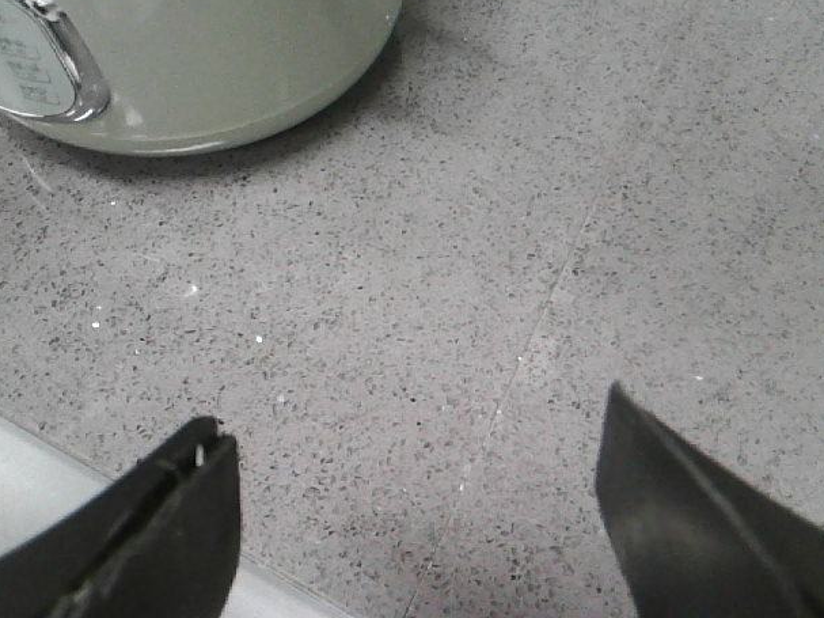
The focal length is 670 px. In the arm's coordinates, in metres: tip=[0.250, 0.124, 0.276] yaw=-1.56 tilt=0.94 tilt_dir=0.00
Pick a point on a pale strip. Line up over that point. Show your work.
Pale strip: pixel (26, 482)
Going straight down, the gripper lands at: (416, 600)
Gap right in the picture ≈ -0.154 m
Gap up in the picture ≈ 0.044 m
Picture right, in the arm's axes = (cos(yaw), sin(yaw)) = (cos(-1.56), sin(-1.56)) = (0.011, -1.000)
Picture up, in the arm's axes = (-sin(yaw), cos(yaw)) = (1.000, 0.011)
Move = gap right × picture right + gap up × picture up = -0.154 × (0.011, -1.000) + 0.044 × (1.000, 0.011) = (0.042, 0.154) m
New position = tip + move = (0.250, 0.124) + (0.042, 0.154) = (0.292, 0.278) m
Distance to move = √(0.042² + 0.154²) = 0.160 m
Lined up before moving (within 0.02 m)? 0.160 ≥ 0.02, so no
